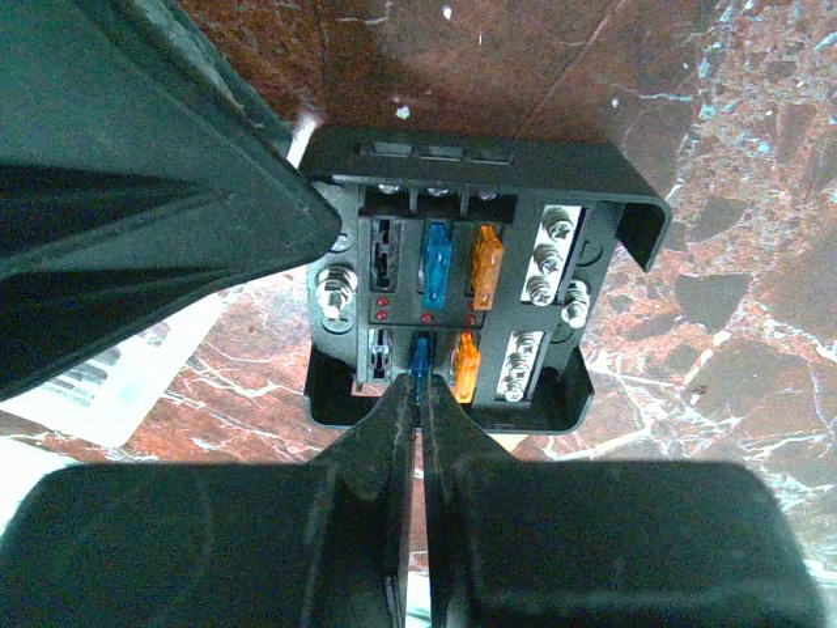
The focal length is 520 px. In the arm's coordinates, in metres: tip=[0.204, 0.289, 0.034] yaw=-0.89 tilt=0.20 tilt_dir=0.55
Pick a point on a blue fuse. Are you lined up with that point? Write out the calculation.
Blue fuse: at (420, 351)
Spot straight below the gripper: (402, 365)
Error right in the image ≈ 0.006 m
Error up in the image ≈ 0.007 m
Image right, in the arm's axes = (cos(yaw), sin(yaw)) = (cos(-0.89), sin(-0.89)) = (0.629, -0.777)
Image up, in the arm's axes = (-sin(yaw), cos(yaw)) = (0.777, 0.629)
Move = error right · image right + error up · image up = 0.006 · (0.629, -0.777) + 0.007 · (0.777, 0.629) = (0.009, 0.000) m
New position = tip + move = (0.204, 0.289) + (0.009, 0.000) = (0.213, 0.289) m
Length of the move = √(0.009² + 0.000²) = 0.009 m
Lined up (within 0.02 m)? 0.009 < 0.02, so yes
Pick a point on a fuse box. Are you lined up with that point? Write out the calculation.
Fuse box: at (471, 281)
Spot straight below the gripper: (402, 365)
Error right in the image ≈ 0.019 m
Error up in the image ≈ 0.031 m
Image right, in the arm's axes = (cos(yaw), sin(yaw)) = (cos(-0.89), sin(-0.89)) = (0.629, -0.777)
Image up, in the arm's axes = (-sin(yaw), cos(yaw)) = (0.777, 0.629)
Move = error right · image right + error up · image up = 0.019 · (0.629, -0.777) + 0.031 · (0.777, 0.629) = (0.036, 0.005) m
New position = tip + move = (0.204, 0.289) + (0.036, 0.005) = (0.240, 0.294) m
Length of the move = √(0.036² + 0.005²) = 0.036 m
Lined up (within 0.02 m)? 0.036 ≥ 0.02, so no
